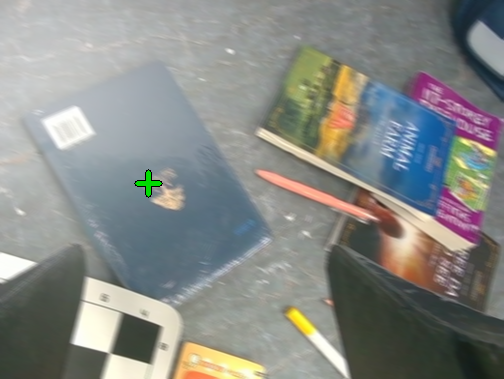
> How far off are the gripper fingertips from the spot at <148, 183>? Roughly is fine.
25 centimeters.
